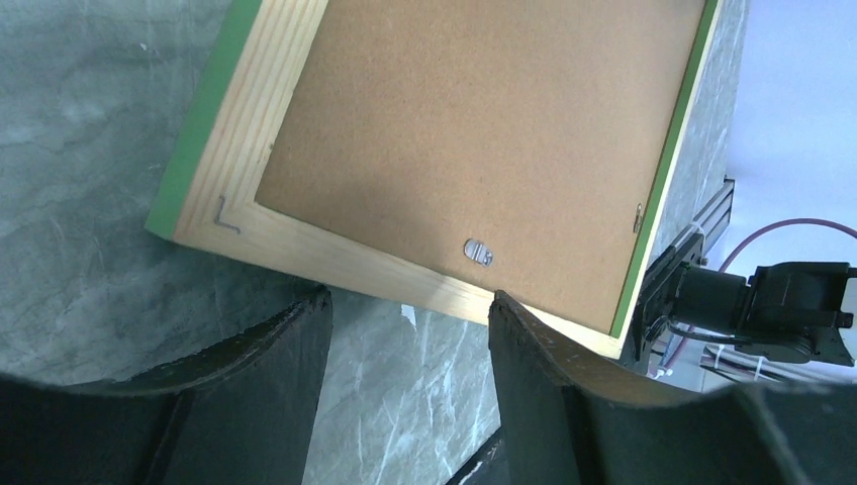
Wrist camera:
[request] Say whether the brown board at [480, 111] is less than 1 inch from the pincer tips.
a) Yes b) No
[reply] b
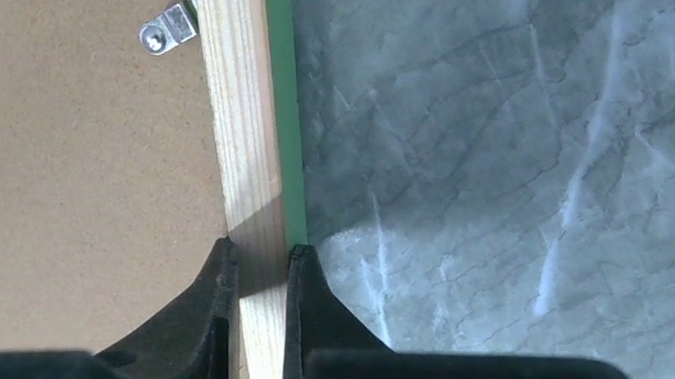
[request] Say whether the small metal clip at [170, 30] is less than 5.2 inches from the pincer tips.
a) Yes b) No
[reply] a
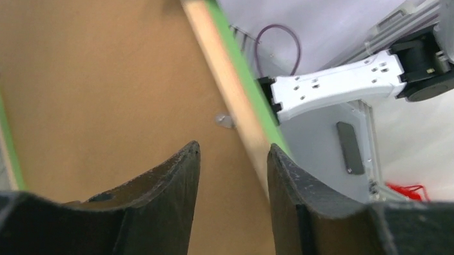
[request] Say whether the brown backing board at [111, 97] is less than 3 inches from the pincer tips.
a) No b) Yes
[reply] a
